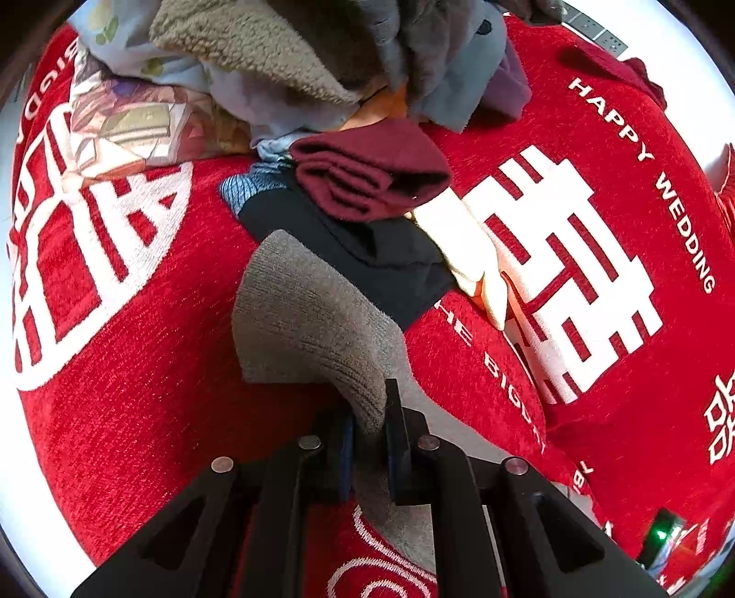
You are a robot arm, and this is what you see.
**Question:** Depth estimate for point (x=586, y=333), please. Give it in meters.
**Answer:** 0.331 m

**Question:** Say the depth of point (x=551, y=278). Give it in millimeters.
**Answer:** 336 mm

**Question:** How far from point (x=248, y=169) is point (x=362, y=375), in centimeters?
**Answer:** 22.0 cm

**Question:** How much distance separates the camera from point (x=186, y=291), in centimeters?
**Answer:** 13.9 cm

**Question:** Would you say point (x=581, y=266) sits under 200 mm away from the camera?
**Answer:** No

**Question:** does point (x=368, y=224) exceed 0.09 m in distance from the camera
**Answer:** Yes

